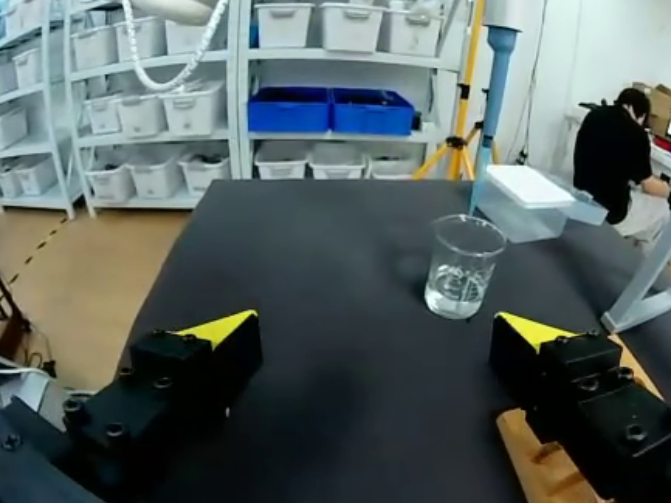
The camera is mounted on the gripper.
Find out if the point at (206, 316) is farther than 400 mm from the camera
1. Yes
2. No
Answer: 2
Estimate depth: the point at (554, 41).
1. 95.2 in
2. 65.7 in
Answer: 2
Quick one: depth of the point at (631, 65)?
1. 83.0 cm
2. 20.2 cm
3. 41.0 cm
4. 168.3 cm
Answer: 4
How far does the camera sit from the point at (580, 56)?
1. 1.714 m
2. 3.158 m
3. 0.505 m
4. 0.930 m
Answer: 1
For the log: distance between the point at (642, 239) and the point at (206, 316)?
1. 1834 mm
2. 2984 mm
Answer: 1
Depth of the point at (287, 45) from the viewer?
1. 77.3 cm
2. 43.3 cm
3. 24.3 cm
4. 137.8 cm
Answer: 4
